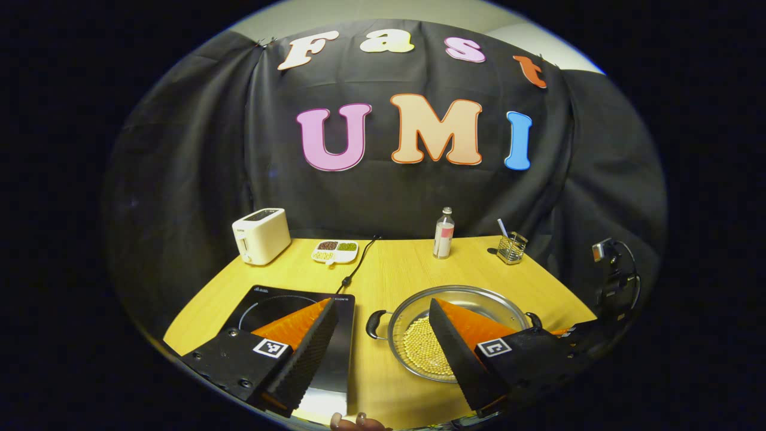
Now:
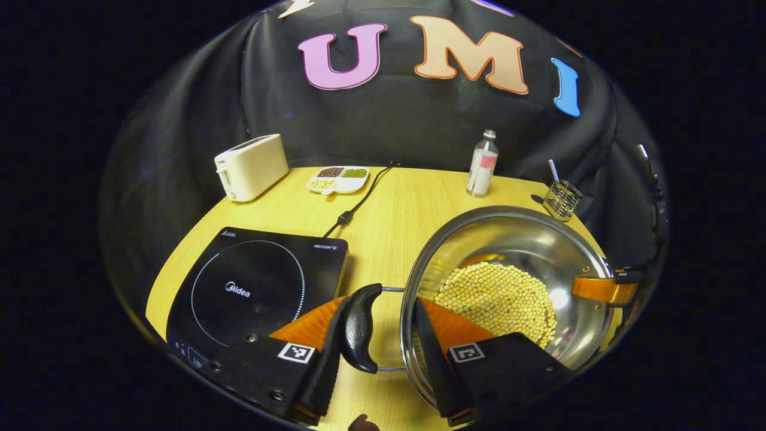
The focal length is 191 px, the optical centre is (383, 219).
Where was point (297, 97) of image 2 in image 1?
[295, 171]
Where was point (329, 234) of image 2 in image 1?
[338, 292]
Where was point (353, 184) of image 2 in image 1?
[348, 256]
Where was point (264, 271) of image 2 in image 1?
hidden
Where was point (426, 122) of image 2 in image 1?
[400, 202]
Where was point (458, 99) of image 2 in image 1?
[424, 178]
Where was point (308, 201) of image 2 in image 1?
[314, 268]
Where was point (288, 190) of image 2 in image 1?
[295, 258]
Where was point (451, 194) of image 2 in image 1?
[421, 259]
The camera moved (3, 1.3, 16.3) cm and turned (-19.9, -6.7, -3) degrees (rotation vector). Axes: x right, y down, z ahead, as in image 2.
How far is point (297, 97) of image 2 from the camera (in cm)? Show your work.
In image 1: (295, 171)
Lens distortion: too large to triangulate
Depth by eye ≈ 47.4 cm
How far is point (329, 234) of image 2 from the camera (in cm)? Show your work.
In image 1: (338, 292)
Lens distortion: too large to triangulate
Depth by eye ≈ 33.4 cm
